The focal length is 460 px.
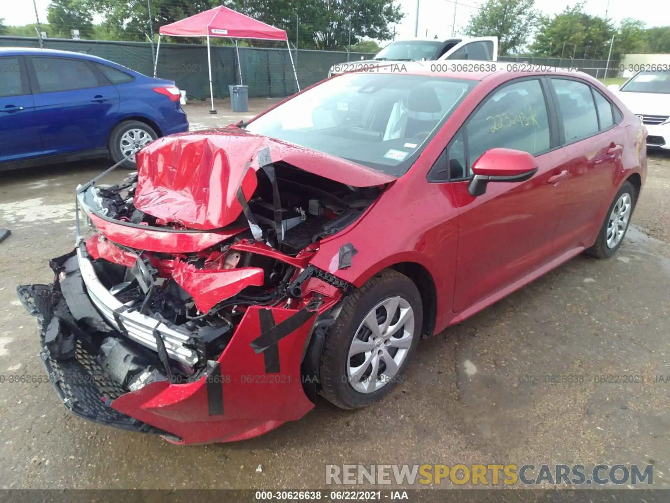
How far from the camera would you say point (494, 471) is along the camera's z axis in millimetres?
2133

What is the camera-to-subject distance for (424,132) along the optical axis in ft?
8.48

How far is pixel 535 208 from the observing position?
2984 millimetres

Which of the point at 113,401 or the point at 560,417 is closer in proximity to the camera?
the point at 113,401

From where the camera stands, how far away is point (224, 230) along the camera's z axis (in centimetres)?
209

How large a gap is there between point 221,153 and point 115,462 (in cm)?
151

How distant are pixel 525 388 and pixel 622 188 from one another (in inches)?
93.5

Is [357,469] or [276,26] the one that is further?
[276,26]

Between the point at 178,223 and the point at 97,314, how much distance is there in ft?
1.97

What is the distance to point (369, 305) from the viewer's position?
2.18m

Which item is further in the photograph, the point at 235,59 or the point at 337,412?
the point at 235,59

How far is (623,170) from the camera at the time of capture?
3867mm

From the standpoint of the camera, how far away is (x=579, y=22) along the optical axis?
135 ft

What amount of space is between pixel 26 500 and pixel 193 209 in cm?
141

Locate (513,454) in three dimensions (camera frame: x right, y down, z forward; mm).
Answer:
(855, 972, 2219)

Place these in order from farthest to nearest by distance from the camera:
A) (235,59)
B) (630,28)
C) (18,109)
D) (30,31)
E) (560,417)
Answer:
(630,28), (30,31), (235,59), (18,109), (560,417)

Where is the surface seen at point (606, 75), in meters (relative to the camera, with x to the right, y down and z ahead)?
(21.23, -13.73, 36.22)

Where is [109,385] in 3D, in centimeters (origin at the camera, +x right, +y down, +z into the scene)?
(-98, 58, 201)

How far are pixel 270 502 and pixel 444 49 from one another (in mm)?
10790

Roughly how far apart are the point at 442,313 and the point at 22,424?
7.40 ft

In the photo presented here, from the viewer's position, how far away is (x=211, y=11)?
43.2 ft

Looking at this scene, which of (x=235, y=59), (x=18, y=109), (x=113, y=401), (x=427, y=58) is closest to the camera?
(x=113, y=401)

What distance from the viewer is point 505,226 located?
9.16 feet
